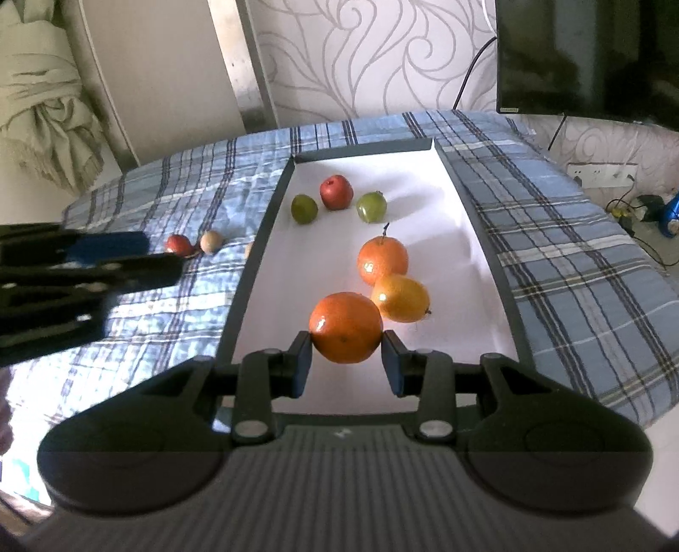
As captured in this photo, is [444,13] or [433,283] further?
[444,13]

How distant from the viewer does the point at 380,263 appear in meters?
0.22

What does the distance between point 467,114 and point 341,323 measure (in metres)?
0.48

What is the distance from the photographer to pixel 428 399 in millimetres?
68

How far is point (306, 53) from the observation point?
51.8 cm

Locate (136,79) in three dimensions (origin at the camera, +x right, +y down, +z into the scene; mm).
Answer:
(-424, -372, 461)

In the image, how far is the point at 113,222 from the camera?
42.7cm

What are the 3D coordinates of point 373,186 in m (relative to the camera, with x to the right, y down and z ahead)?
(0.032, -0.083, 0.345)

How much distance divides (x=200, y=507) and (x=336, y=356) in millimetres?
107

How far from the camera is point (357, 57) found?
0.53m

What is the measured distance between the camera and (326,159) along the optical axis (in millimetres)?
364

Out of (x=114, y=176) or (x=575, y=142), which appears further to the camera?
(x=575, y=142)

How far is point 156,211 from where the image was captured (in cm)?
41.5

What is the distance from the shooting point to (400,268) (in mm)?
222

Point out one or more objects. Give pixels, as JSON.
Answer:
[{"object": "tray", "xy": [488, 238]}]

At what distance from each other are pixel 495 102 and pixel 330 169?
481 mm

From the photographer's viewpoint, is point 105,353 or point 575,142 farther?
point 575,142

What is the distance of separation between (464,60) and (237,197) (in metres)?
0.53
